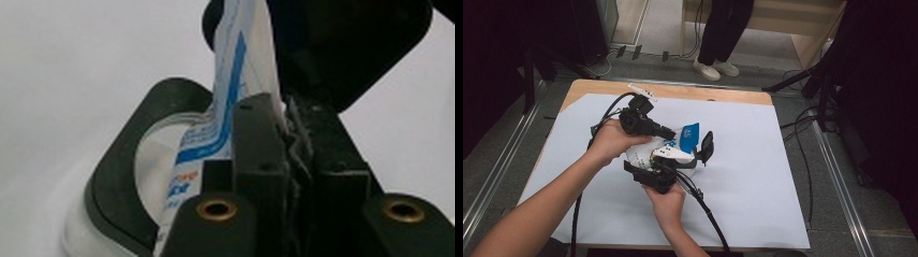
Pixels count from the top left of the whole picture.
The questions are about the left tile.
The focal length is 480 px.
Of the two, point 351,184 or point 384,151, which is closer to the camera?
point 351,184

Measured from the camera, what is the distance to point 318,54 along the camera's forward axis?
0.625 ft

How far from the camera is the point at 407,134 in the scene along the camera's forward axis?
0.377m

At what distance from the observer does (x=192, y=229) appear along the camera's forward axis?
72 millimetres

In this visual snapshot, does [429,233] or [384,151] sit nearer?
[429,233]

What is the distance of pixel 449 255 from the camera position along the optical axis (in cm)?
6.6

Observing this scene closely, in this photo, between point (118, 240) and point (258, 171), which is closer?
point (258, 171)

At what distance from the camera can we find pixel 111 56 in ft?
0.959

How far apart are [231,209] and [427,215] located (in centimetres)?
3.1

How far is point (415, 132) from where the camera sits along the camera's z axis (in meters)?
0.383

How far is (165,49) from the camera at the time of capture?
0.312 meters

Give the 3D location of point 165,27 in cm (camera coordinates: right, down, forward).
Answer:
(-4.1, -6.7, 32.1)

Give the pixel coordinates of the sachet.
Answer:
(238, 18)

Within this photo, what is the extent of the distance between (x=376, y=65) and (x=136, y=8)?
0.603 ft

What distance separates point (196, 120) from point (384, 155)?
0.663 ft

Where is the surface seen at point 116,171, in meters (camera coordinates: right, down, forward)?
(-0.040, 0.016, 0.175)

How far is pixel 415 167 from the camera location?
1.198 feet
